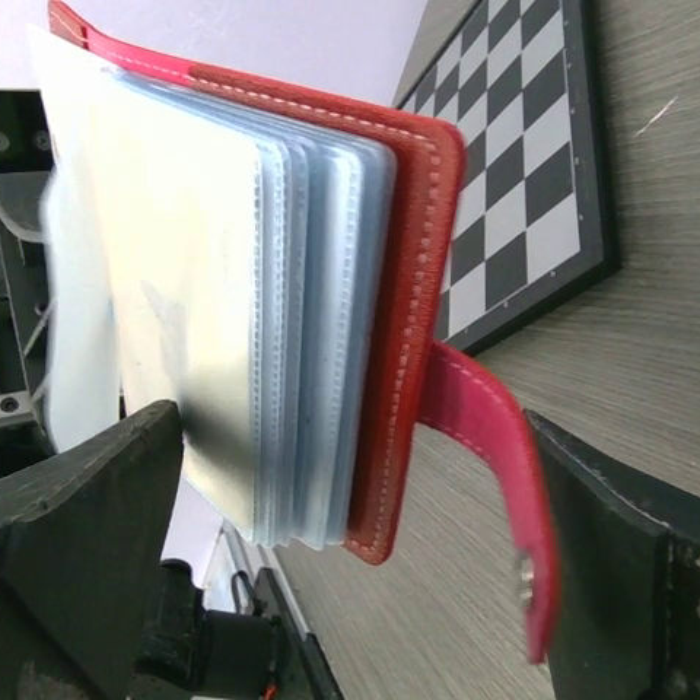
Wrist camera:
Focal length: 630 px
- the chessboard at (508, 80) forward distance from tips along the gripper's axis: 312mm
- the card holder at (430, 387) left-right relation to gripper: Right
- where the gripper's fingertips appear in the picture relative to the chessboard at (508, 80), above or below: Below
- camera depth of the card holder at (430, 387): 118mm
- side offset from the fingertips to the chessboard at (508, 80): Right 101mm
